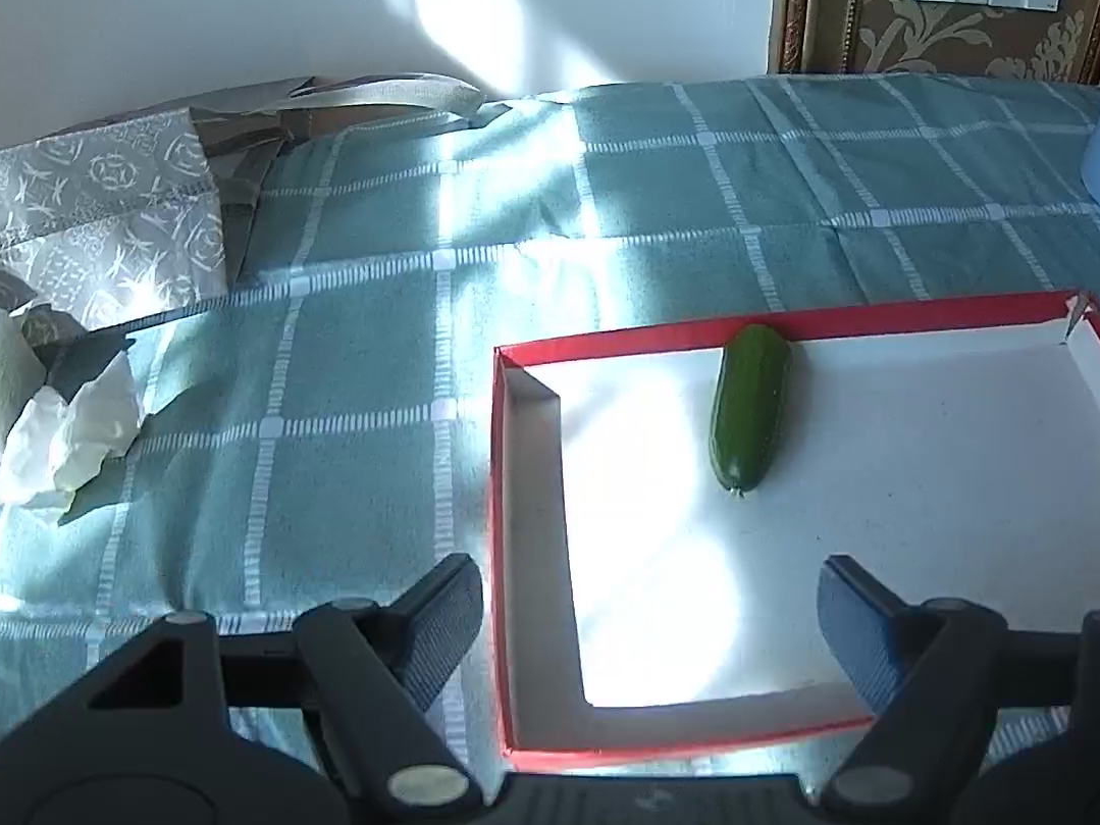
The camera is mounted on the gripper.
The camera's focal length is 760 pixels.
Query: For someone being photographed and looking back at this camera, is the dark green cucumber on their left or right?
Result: left
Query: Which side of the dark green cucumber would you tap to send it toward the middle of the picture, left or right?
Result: right
